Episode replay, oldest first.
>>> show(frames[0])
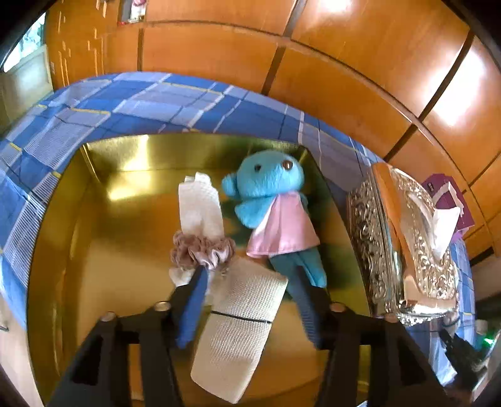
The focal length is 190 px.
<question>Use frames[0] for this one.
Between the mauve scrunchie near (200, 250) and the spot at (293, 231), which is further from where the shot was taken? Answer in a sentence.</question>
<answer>The spot at (293, 231) is the more distant one.</answer>
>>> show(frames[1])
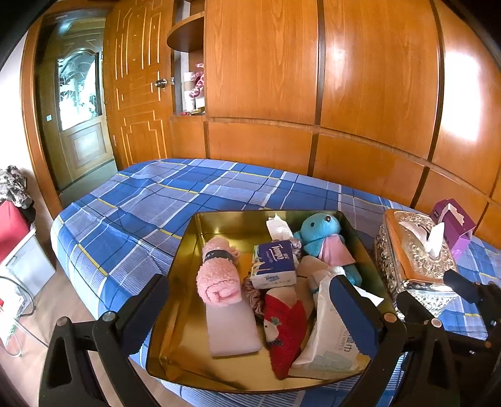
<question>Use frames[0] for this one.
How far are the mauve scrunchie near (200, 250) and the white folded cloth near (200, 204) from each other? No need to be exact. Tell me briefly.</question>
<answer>About 0.04 metres.</answer>
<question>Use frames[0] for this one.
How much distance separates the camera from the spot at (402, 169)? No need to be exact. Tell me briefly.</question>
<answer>Looks like 0.43 metres.</answer>
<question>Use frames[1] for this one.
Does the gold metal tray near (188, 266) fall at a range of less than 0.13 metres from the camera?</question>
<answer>No</answer>
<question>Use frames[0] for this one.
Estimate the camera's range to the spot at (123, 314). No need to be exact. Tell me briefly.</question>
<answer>Close to 0.13 metres.</answer>
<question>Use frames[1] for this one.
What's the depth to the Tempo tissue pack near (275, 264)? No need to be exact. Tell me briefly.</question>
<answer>Depth: 0.22 metres.</answer>
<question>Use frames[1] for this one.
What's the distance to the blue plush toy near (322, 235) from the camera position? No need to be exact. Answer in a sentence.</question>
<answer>The camera is 0.29 metres from the blue plush toy near (322, 235).</answer>
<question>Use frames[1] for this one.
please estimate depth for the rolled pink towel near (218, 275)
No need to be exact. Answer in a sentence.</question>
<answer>I'd say 0.21 metres.</answer>
